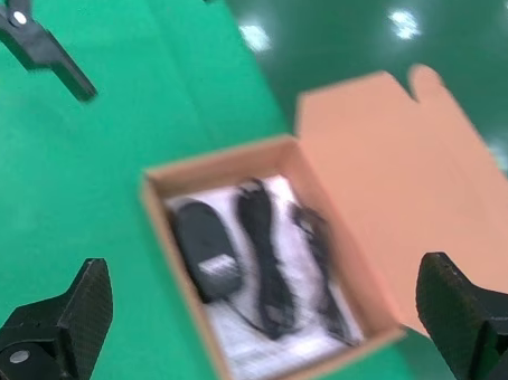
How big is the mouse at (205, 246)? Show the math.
Real span ≈ 11.1 cm
Opposite edges: (188, 201), (226, 298)
Span in pixels = sqrt((226 - 188)^2 + (298 - 201)^2) = 104 px
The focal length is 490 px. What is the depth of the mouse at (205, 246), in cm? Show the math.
Distance from the camera = focal length * real span / span in pixels = 490 * 11.1 / 104 = 52.3 cm
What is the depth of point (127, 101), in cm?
58.5
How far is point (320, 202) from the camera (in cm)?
54.3
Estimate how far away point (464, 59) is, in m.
0.695
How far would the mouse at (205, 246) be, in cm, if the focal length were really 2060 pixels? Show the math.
Distance from the camera = focal length * real span / span in pixels = 2060 * 11.1 / 104 = 219.9 cm
